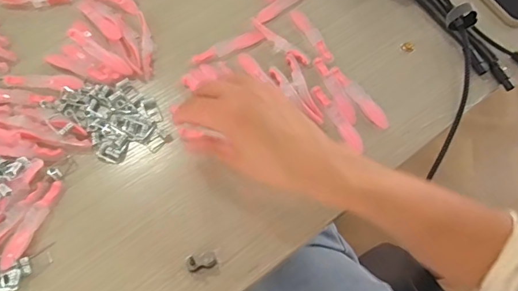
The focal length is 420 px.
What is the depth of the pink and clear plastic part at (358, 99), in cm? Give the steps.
Endpoints: (333, 67), (386, 127)
Real size ≈ 7.8 cm
Size in pixels = √((386 - 333)² + (127 - 67)²) = 80 px
Depth = focal length × real size / size in pixels = 420 × 7.8 / 80 = 41.0 cm
